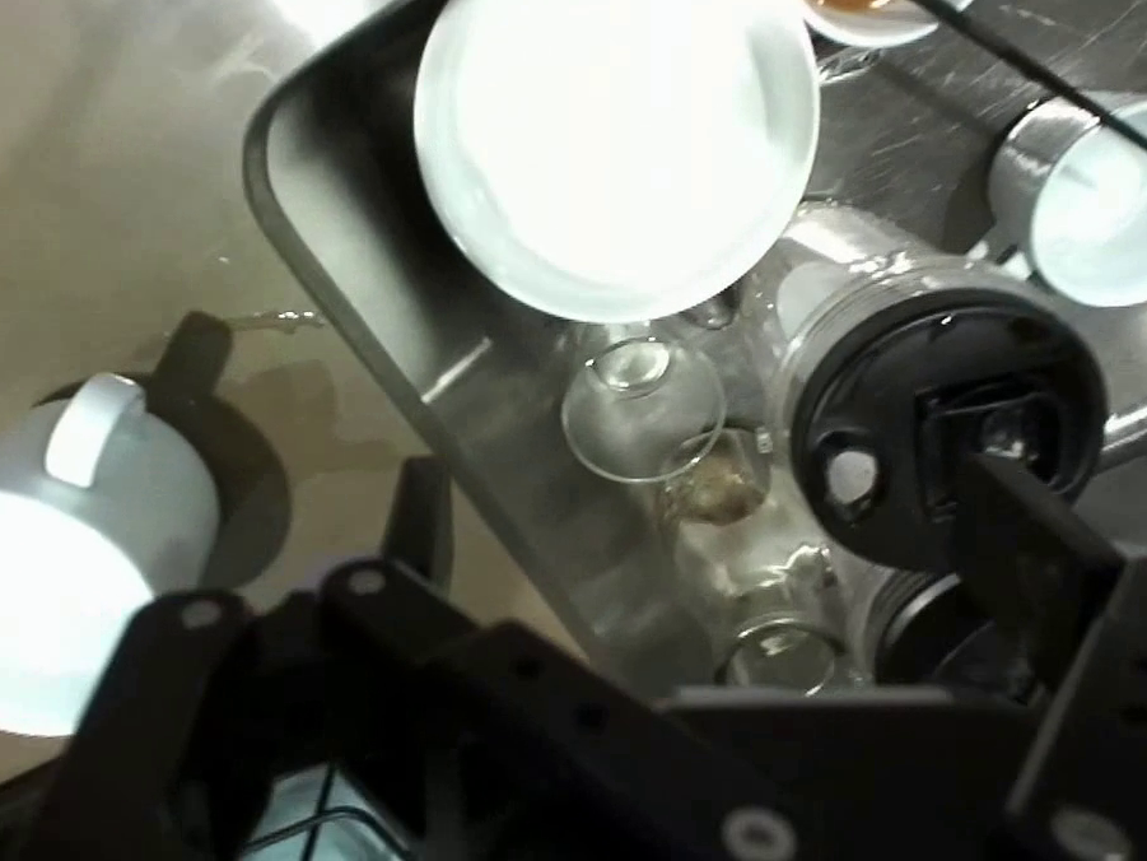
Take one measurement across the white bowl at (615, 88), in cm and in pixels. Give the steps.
Real size ≈ 16.1 cm
Opposite edges: (414, 133), (816, 133)
Apparent size = 816 − 414 = 402 px
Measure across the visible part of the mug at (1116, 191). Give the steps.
Real size ≈ 8.8 cm
Opposite edges: (1090, 304), (1140, 95)
Apparent size = √((1140 − 1090)² + (304 − 95)²) = 215 px
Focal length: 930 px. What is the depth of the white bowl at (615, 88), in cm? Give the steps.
Depth = focal length × real size / apparent size = 930 × 16.1 / 402 = 37.2 cm
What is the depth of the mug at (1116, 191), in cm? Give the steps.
Depth = focal length × real size / apparent size = 930 × 8.8 / 215 = 38.1 cm
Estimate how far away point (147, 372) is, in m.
0.306
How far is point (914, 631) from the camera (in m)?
0.348
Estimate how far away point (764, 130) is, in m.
0.369
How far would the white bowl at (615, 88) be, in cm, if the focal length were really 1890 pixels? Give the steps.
Depth = focal length × real size / apparent size = 1890 × 16.1 / 402 = 75.7 cm
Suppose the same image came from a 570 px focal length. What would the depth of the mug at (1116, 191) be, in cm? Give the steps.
Depth = focal length × real size / apparent size = 570 × 8.8 / 215 = 23.3 cm
